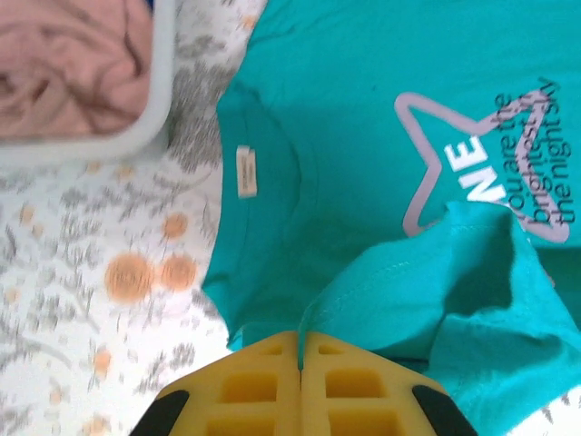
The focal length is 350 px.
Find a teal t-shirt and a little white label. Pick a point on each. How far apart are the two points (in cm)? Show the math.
Teal t-shirt: pixel (364, 136), depth ≈ 31.1 cm
Little white label: pixel (245, 171), depth ≈ 30.1 cm
Gap across the image ≈ 10.8 cm
Depth gap = 31.1 - 30.1 = 1.0 cm
Distance = √(gap across the image² + depth gap²) = √(10.8² + 1.0²) = 10.8 cm
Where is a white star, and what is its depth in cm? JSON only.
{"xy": [428, 161], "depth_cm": 30.6}
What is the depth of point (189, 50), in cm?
33.1
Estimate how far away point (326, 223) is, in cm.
29.4
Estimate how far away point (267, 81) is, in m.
0.323
